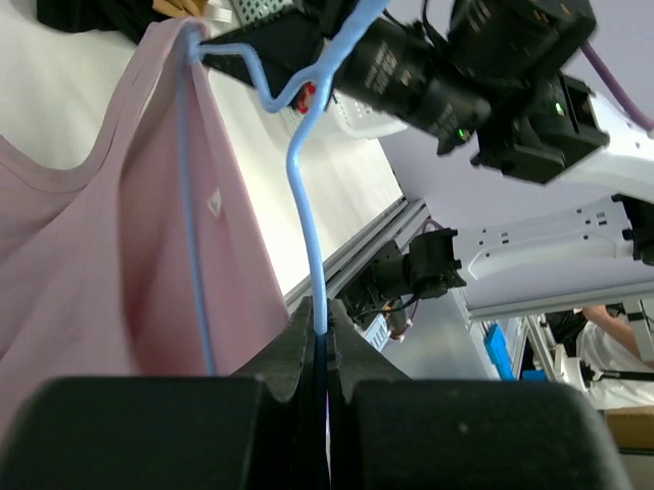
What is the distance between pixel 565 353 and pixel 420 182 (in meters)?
0.959

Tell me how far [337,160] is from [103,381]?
641mm

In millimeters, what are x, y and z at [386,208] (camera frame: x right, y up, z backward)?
(111, 76, -760)

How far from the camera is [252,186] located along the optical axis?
49.0 cm

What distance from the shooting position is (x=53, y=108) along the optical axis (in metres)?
0.329

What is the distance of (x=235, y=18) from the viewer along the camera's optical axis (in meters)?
0.537

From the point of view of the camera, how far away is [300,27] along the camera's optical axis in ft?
0.884

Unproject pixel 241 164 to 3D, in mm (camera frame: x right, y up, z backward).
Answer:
(-105, 102, -482)

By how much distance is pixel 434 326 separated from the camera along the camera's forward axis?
0.769 m

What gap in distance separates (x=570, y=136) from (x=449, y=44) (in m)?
0.111

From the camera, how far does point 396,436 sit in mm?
31

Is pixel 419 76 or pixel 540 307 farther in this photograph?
pixel 540 307

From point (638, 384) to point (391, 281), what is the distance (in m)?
1.234

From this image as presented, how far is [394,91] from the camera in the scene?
0.903 ft

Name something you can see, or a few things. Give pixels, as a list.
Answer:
- pink fabric (124,256)

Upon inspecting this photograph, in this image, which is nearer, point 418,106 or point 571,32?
point 571,32

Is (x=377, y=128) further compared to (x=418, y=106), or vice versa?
(x=377, y=128)

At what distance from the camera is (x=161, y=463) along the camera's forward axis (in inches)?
1.16
